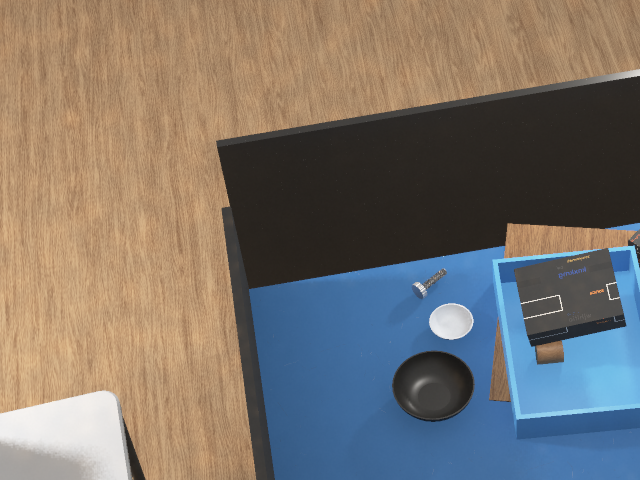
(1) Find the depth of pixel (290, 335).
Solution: 3.40 m
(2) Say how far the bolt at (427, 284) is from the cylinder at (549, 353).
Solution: 0.32 m
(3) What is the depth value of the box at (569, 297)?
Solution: 3.22 m
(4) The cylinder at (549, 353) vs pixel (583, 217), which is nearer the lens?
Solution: the cylinder at (549, 353)
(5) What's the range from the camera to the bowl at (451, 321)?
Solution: 3.37 m
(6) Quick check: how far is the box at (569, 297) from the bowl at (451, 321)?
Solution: 0.28 m
